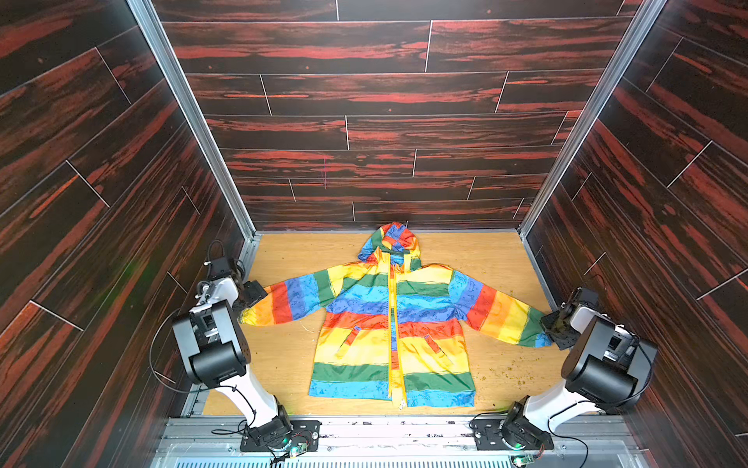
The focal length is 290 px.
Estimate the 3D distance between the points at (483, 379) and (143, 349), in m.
0.908
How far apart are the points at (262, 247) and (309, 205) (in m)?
0.268
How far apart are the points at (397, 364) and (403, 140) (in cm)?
70.7
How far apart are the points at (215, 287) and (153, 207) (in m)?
0.301
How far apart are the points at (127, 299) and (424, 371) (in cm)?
77.8
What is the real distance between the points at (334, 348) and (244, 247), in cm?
64.6
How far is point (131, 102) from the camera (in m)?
0.658
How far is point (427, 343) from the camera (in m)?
0.916
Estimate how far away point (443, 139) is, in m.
0.925
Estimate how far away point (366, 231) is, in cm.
128.3
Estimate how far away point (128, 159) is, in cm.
64.9
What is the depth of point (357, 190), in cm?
106.9
